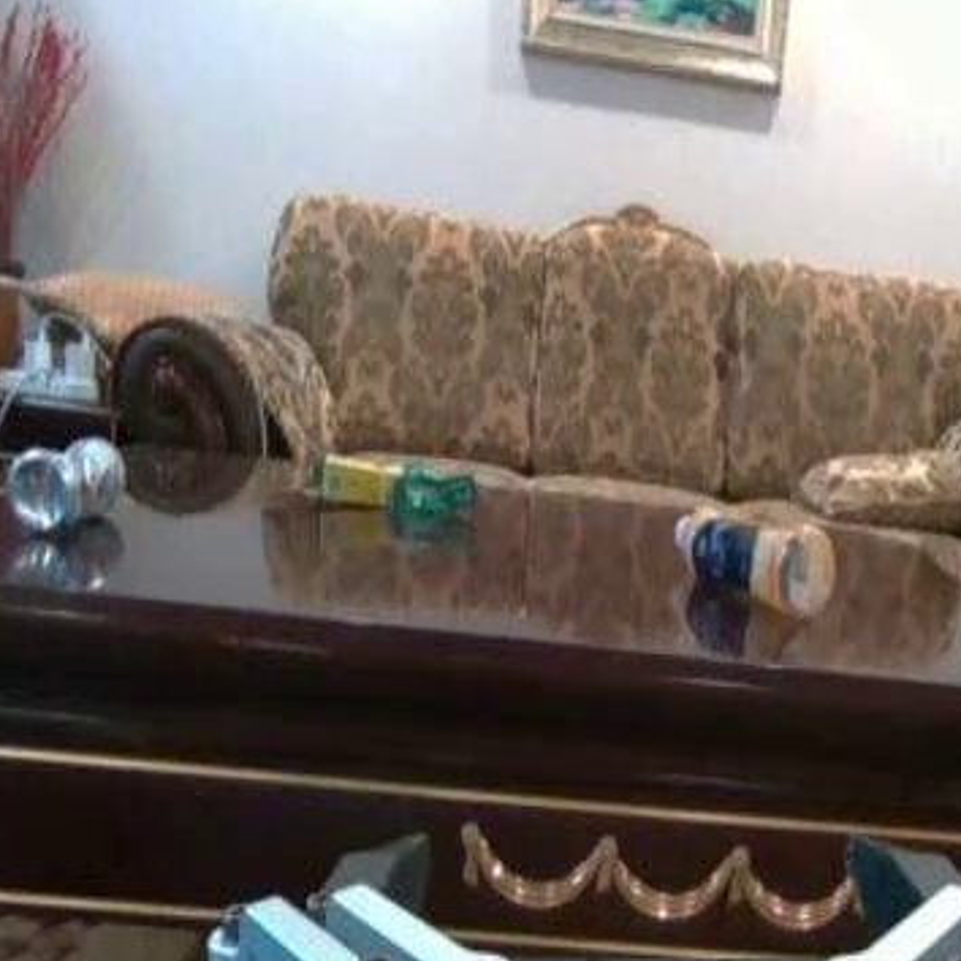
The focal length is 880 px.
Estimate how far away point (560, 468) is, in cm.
242.6
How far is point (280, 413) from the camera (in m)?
1.94
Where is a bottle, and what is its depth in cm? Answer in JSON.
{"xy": [769, 563], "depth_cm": 83.0}
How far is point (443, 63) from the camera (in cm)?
267.1
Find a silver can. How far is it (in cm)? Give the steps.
Location: (58, 490)
Edge pixels: (9, 498), (123, 473)
Size in pixels = √((123 - 9)² + (498 - 473)²) = 117 px
Physical size ≈ 10.5 cm
Distance = focal length × physical size / size in pixels = 880 × 10.5 / 117 = 79.0 cm
